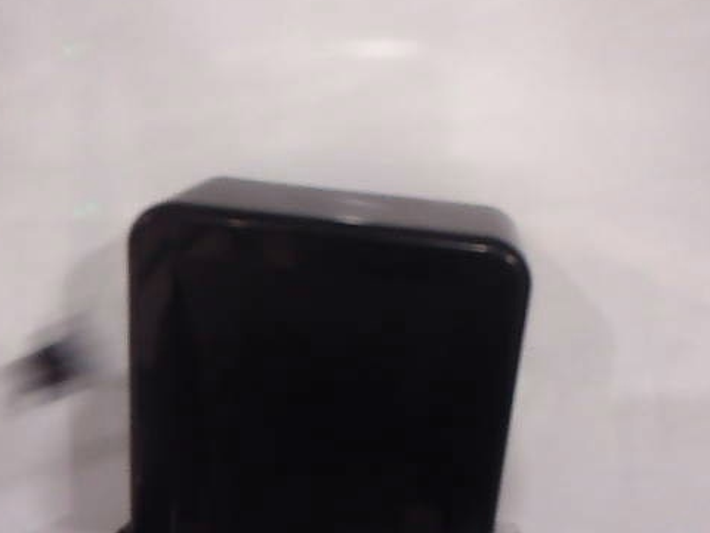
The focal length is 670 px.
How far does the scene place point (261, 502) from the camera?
102mm

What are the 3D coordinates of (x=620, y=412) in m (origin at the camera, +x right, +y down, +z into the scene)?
(0.051, 0.028, 0.127)

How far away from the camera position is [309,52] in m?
0.12

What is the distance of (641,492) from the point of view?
13.1cm

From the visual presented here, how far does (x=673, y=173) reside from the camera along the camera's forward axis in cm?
11.9

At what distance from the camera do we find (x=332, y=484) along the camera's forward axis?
10.1cm

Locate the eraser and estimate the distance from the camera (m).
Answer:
(329, 430), 0.100 m

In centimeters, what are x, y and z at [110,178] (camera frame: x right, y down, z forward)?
(-4.3, -1.5, 12.0)

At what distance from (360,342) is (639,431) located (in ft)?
0.21

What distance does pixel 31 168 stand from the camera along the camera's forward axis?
0.394 feet

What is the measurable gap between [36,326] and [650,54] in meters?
0.12

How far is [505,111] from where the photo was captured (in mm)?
117

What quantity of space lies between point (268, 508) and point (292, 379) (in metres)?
0.02

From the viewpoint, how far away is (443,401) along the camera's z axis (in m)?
0.10
